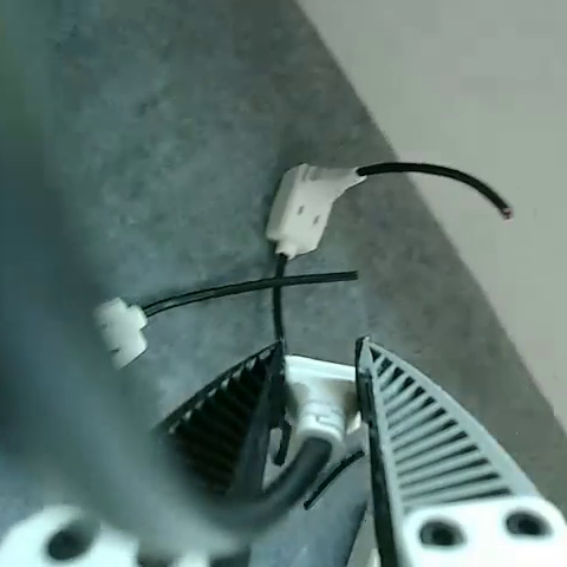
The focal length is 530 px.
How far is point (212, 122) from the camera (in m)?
0.317
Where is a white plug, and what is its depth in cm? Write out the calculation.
Pixel: (310, 189)
Opposite edges: (280, 185), (327, 218)
Size in the image = √((327 - 280)² + (218 - 185)²) = 57 px
Physical size ≈ 3.6 cm
Depth = focal length × physical size / size in the image = 530 × 3.6 / 57 = 33.5 cm
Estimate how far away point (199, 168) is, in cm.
30.5
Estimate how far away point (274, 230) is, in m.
0.316
